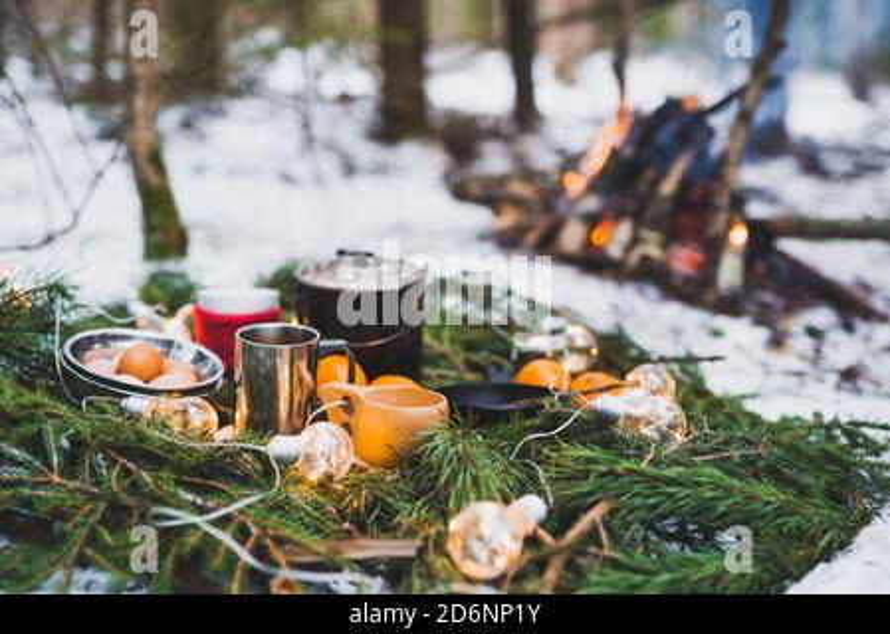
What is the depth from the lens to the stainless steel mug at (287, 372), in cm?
200.8
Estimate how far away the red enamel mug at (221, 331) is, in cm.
237.7
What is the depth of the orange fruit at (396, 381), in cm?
223.8
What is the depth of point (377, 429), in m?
1.940
